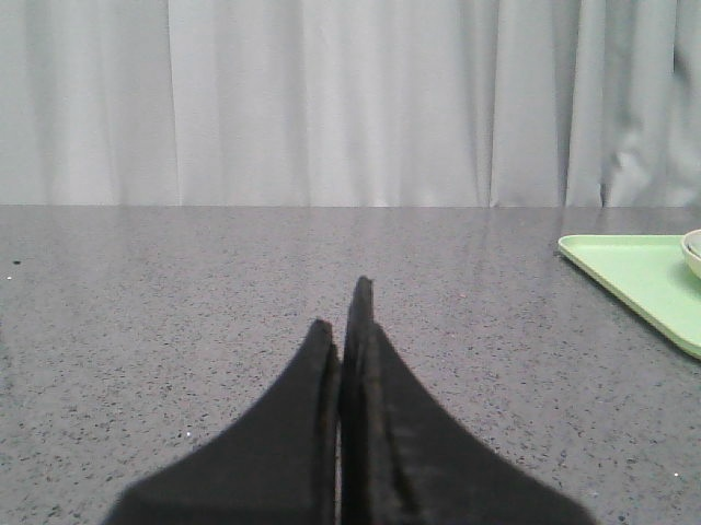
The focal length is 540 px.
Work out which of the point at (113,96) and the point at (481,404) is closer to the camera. point at (481,404)
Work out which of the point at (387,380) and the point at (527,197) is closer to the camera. point at (387,380)
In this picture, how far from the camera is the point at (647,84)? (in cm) 73.3
